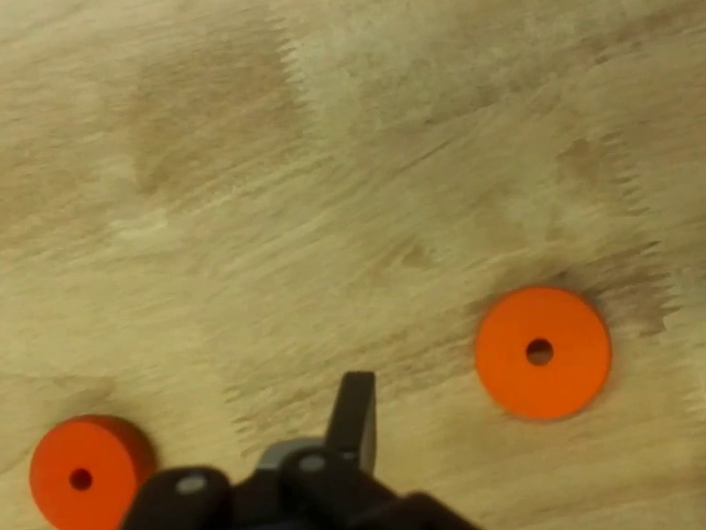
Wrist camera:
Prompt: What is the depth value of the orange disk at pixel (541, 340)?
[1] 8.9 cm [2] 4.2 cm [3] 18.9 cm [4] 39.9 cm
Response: 3

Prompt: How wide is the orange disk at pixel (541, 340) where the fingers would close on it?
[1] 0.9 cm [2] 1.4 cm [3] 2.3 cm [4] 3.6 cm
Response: 4

